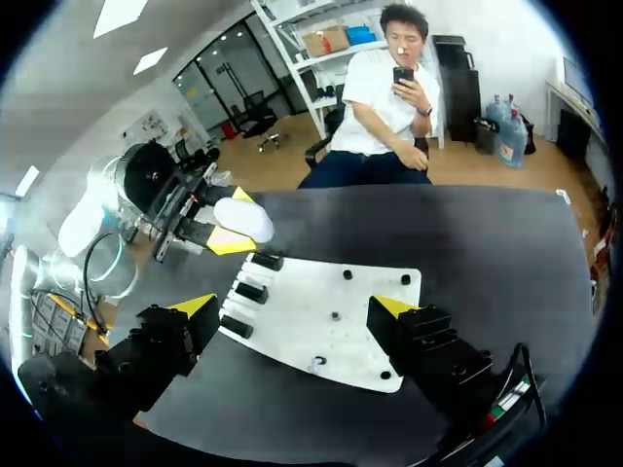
<question>Is the spot at x=295, y=99 more distant from the camera than 640 centimetres?</question>
<answer>No</answer>
<question>Along the viewing direction, how far away is the white board located at x=326, y=341? Say it as you would aloud.</question>
<answer>Twenty-three centimetres</answer>
<question>Compute the depth of the white earbud case located at x=248, y=219 in camera coordinates. Say it as you would aloud.</question>
<answer>Seventeen centimetres</answer>
<question>Length of the straight line joining the white earbud case located at x=248, y=219 and the white board located at x=326, y=341? Say it as you would aloud.</question>
<answer>Eighteen centimetres</answer>
<question>Would you say the spot at x=192, y=296 or the spot at x=335, y=53 is farther from the camera?</question>
<answer>The spot at x=335, y=53</answer>
<question>How far into the scene is the spot at x=236, y=174, counting from the camera? Say it as you would aloud.</question>
<answer>Two hundred seventy-five centimetres</answer>
